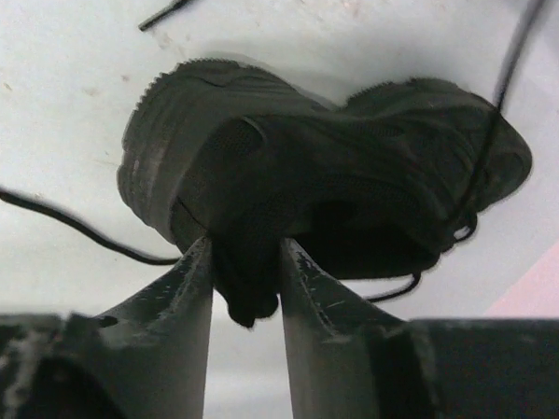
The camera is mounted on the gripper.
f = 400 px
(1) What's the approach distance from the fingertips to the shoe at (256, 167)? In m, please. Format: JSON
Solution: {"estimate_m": 0.024}
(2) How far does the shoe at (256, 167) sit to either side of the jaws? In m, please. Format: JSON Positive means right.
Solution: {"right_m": 0.004}
